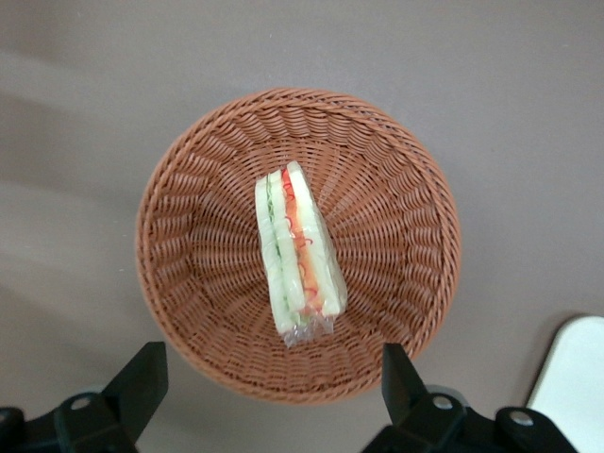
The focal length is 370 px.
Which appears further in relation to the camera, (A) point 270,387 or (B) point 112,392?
(A) point 270,387

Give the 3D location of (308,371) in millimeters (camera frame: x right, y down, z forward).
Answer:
(4, 142, 370)

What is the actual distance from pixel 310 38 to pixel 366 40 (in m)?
0.05

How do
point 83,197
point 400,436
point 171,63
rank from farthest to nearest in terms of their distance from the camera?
point 83,197 → point 171,63 → point 400,436

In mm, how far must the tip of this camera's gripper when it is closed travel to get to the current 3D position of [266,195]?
179

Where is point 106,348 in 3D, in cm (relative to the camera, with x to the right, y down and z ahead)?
(-22.4, 13.2, 41.0)

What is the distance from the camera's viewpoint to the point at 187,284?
1.225 ft

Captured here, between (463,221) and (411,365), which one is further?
(463,221)

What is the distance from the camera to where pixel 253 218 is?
36.2cm

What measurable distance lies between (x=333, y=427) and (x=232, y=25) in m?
0.44

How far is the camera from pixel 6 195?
0.38 meters

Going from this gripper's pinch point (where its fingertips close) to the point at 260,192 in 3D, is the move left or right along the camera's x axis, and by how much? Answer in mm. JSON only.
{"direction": "left", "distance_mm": 27}

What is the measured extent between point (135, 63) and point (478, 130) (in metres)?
0.34

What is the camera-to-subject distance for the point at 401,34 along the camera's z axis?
0.34 metres

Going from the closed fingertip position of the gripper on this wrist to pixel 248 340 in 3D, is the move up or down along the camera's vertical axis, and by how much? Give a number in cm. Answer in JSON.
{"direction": "down", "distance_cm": 6.3}

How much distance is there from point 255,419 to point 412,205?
299 mm

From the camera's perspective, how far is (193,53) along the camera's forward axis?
1.151ft

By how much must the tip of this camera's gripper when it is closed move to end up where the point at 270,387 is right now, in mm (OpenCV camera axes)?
(-21, 100, 194)

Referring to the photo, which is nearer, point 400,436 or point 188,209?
point 400,436

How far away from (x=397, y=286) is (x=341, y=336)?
7.9cm

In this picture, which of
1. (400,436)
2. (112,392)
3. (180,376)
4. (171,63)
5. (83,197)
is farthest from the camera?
(180,376)

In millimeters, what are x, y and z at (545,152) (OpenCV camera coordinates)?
(237, -78, 358)

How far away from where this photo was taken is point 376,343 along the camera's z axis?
1.191 ft

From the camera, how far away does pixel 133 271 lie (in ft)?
1.29

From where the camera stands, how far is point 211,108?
0.36 m

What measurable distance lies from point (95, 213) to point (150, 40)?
7.21 inches

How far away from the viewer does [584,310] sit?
1.266ft
